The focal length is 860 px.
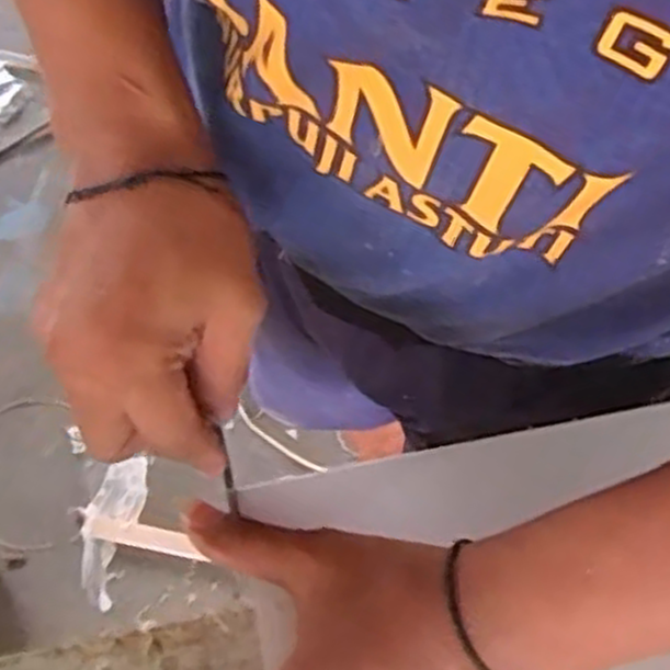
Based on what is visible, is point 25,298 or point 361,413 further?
point 25,298

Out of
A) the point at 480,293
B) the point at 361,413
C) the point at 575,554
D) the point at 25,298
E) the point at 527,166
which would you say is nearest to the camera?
the point at 527,166

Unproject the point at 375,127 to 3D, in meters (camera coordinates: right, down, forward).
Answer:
(0.012, -0.063, 0.266)

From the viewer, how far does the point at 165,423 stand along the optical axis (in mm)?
306

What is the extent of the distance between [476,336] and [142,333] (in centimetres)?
14.4

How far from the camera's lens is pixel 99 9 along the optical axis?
285 mm

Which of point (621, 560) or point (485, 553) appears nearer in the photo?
point (621, 560)

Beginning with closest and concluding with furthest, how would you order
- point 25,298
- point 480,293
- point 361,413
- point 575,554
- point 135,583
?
point 575,554, point 480,293, point 361,413, point 135,583, point 25,298

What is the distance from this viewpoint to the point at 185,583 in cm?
116.8

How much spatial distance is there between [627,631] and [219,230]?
7.36 inches

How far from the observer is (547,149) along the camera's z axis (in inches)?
9.21

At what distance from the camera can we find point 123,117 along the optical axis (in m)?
0.294

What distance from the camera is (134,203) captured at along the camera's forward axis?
0.288m

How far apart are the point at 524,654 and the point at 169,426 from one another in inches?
5.69

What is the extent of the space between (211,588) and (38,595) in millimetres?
238

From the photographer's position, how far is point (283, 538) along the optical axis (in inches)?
13.12

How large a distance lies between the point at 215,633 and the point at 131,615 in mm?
861

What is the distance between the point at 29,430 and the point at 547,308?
1.074 meters

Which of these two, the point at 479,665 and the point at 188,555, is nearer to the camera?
the point at 479,665

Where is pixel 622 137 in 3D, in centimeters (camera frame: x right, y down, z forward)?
(7.2, -5.0, 21.8)

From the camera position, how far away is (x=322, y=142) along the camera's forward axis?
0.287m

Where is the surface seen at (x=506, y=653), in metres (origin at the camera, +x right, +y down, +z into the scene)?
(0.057, 0.106, 0.284)

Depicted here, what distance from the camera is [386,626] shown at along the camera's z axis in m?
0.299
